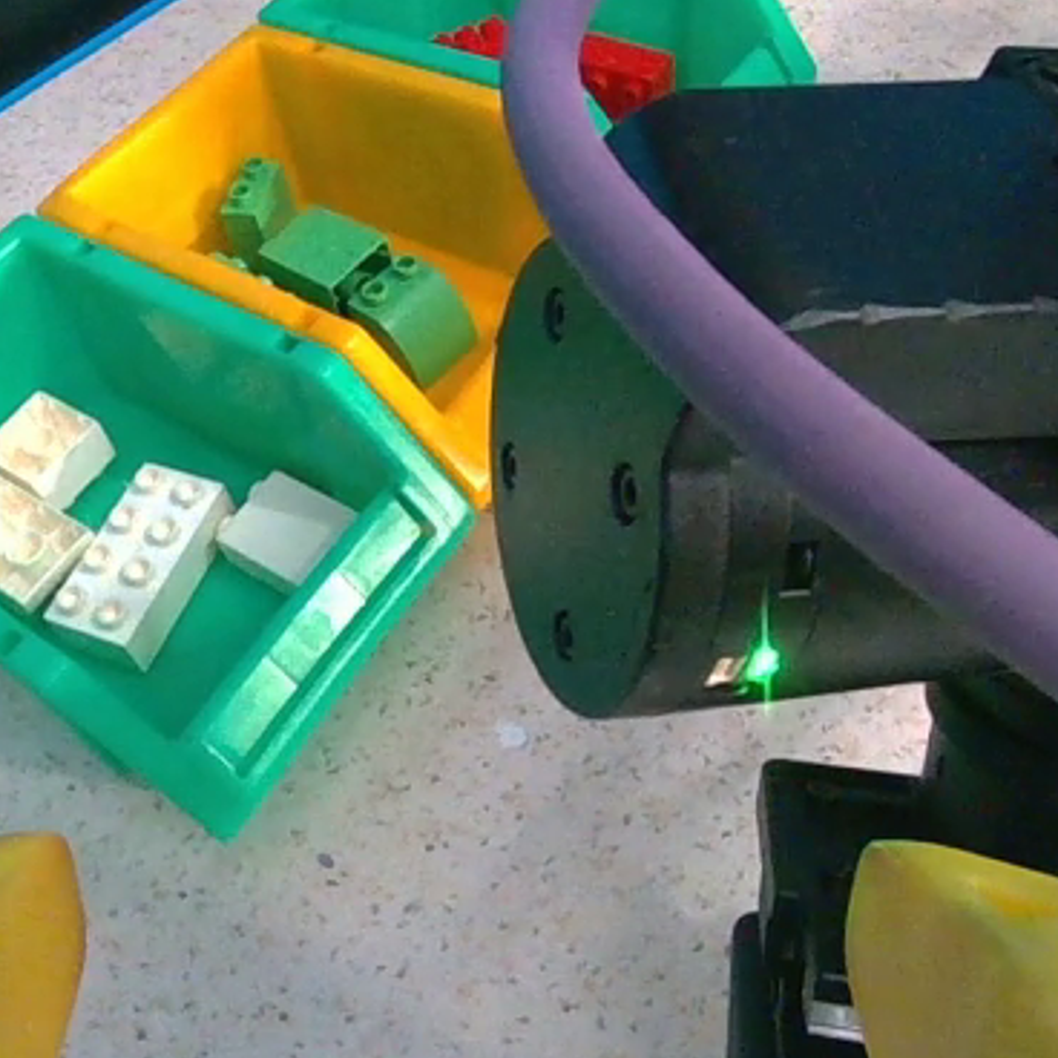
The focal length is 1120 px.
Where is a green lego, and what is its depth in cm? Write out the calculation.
Location: (409, 306)
Edges: (375, 276), (459, 359)
Size in the image = √((459 - 375)² + (359 - 276)²) = 118 px
Physical size ≈ 4.3 cm
Depth = focal length · physical size / size in the image = 1120 · 4.3 / 118 = 40.8 cm
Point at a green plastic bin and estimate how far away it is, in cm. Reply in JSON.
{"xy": [205, 389], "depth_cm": 37.1}
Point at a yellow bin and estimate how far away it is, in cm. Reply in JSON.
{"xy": [392, 145], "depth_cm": 41.8}
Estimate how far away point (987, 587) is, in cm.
6.3
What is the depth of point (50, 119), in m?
0.552
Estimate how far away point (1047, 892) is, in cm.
7.8
